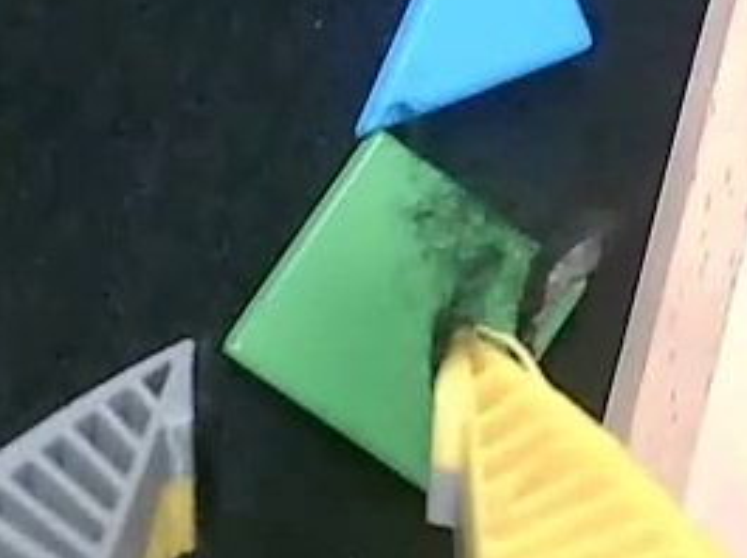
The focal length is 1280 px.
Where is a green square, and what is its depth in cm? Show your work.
Position in the image: (401, 246)
Edge pixels: (319, 419), (471, 195)
Size in the image = √((471 − 319)² + (419 − 195)²) = 271 px
Actual size ≈ 3.4 cm
Depth = focal length × actual size ÷ size in the image = 1280 × 3.4 ÷ 271 = 16.1 cm
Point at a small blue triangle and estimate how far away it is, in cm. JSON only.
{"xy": [494, 12], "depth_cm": 16.5}
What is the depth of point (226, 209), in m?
0.167
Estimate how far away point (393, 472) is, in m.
0.168
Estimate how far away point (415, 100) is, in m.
0.164
